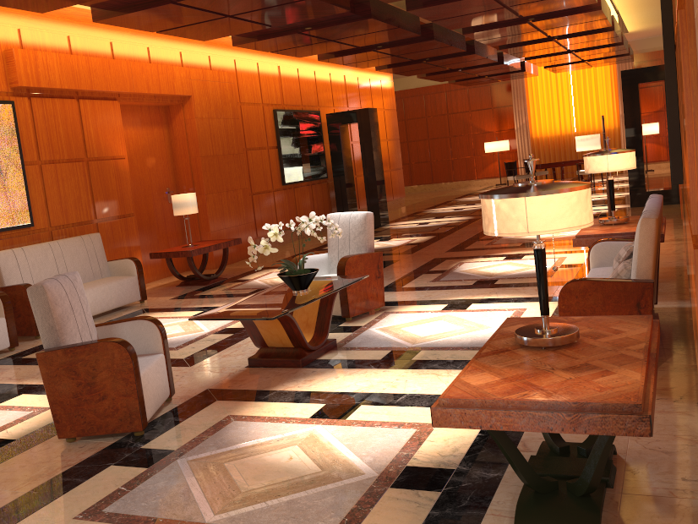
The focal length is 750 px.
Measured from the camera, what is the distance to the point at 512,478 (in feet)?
11.0

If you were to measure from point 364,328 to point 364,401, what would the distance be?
1991 mm

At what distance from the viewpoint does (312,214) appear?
232 inches

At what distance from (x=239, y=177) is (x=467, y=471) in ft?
32.1

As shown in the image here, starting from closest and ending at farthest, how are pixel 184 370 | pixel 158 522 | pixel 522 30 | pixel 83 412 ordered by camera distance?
1. pixel 158 522
2. pixel 83 412
3. pixel 184 370
4. pixel 522 30

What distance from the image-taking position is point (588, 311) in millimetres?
4608

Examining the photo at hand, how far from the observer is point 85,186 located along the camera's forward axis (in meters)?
9.52

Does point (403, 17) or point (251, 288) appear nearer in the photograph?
point (251, 288)

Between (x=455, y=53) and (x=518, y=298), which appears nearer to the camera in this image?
(x=518, y=298)

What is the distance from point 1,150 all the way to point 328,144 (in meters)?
8.96

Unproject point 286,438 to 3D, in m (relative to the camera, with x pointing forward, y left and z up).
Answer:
(4.15, 0.35, -0.97)

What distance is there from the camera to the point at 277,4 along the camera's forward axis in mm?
8299

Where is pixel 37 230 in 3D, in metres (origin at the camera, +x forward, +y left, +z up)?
(8.80, 3.69, 0.38)

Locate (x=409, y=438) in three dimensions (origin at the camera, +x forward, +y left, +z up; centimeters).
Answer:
(396, -32, -92)

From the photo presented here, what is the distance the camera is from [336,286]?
5.98 metres

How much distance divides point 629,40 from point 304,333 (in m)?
21.3

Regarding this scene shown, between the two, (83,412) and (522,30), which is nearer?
(83,412)

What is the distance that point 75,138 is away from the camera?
9.39 meters

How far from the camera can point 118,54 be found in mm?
10211

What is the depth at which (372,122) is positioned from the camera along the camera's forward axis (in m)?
15.7

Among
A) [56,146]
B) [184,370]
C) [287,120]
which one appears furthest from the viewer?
[287,120]

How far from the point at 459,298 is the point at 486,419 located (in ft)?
15.9

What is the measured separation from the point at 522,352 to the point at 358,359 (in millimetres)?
2572
